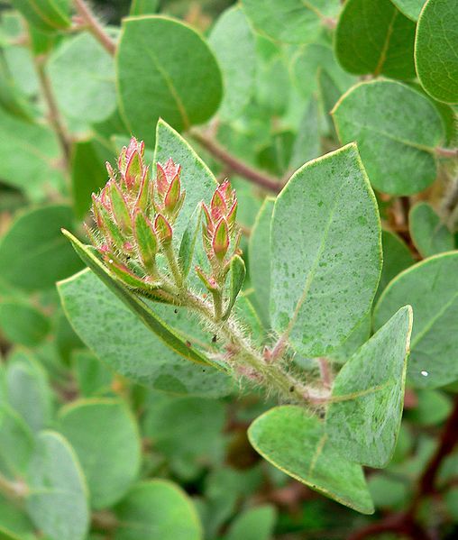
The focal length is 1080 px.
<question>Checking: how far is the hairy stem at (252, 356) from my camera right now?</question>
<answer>Roughly 18.6 cm</answer>
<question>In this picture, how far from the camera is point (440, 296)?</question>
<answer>Roughly 20.0 cm</answer>
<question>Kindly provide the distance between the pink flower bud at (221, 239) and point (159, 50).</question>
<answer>Roughly 8.7 cm</answer>
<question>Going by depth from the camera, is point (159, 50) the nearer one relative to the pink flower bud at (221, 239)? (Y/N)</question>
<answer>N</answer>
